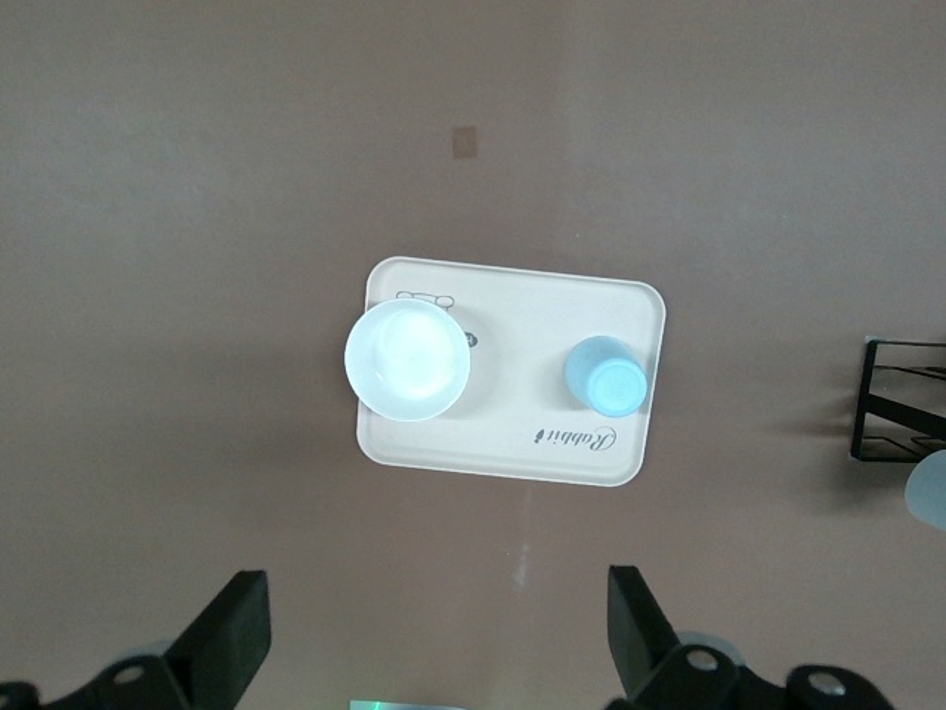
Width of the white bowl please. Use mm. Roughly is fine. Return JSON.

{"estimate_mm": 120}

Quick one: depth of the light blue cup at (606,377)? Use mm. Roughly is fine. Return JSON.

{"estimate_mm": 509}

